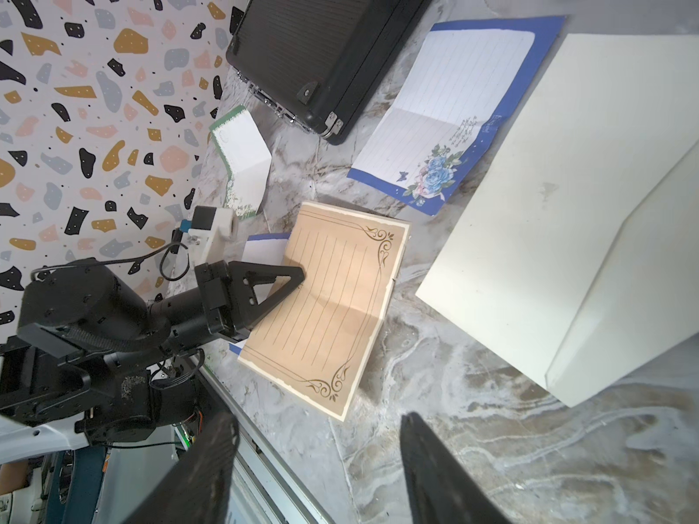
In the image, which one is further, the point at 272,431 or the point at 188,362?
the point at 188,362

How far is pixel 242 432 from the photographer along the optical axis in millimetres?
381

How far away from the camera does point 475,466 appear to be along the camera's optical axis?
0.746 ft

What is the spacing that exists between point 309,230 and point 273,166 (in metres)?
0.162

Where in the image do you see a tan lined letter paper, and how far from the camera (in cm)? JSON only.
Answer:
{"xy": [328, 308], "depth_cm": 30.8}

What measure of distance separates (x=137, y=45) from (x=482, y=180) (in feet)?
2.234

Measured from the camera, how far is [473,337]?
0.241 meters

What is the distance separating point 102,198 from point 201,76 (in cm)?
32.9

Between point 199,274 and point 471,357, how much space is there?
24.4 cm

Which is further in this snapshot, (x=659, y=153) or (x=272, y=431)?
(x=272, y=431)

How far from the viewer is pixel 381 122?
1.070 feet

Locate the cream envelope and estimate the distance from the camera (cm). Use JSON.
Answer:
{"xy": [563, 203], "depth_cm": 22.4}

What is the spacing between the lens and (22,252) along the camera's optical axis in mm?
477

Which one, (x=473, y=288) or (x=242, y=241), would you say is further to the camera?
(x=242, y=241)

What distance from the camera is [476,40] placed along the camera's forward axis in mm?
280

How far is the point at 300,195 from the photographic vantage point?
0.391 meters

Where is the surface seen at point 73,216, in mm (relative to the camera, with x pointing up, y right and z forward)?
(82, -540, 518)

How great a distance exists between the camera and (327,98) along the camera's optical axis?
30.9cm

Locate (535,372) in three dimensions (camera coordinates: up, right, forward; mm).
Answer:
(-70, 125, 215)
